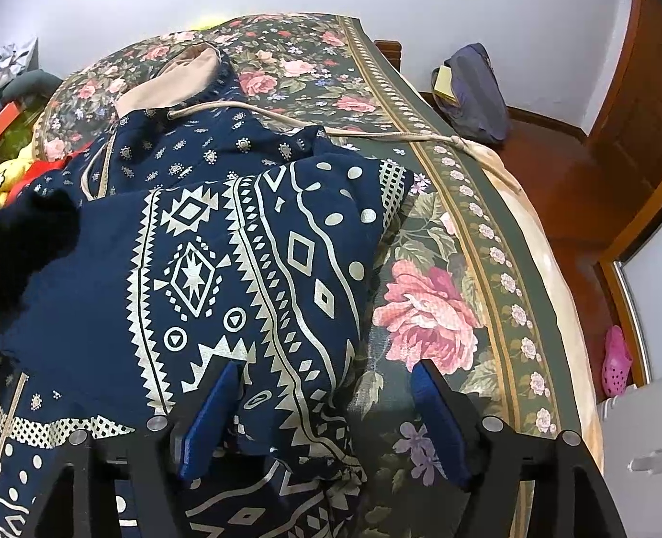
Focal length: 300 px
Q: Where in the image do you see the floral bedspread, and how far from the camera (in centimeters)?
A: (427,305), 13.2 cm
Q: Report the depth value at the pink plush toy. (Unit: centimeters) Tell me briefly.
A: I can't spot any pink plush toy.
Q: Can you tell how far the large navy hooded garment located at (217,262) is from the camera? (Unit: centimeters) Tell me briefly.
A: Looks like 13.6 cm.
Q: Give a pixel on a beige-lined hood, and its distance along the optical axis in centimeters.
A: (178,77), 26.6 cm
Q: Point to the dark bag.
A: (475,94)
